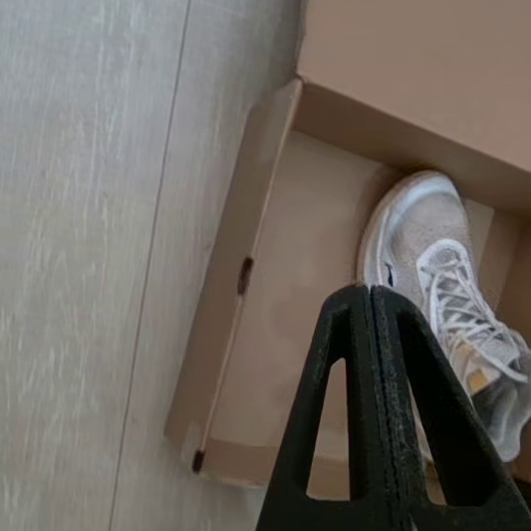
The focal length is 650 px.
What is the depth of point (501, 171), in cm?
58.7
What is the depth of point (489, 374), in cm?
56.8
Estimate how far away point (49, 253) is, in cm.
54.5
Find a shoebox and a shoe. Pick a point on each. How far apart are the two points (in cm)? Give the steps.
Shoebox: pixel (468, 76), depth ≈ 56.2 cm
Shoe: pixel (415, 243), depth ≈ 60.8 cm
Difference across the image ≈ 14.4 cm
Depth difference = 60.8 - 56.2 = 4.6 cm
Straight-line distance = √(difference across the image² + depth difference²) = √(14.4² + 4.6²) = 15.1 cm
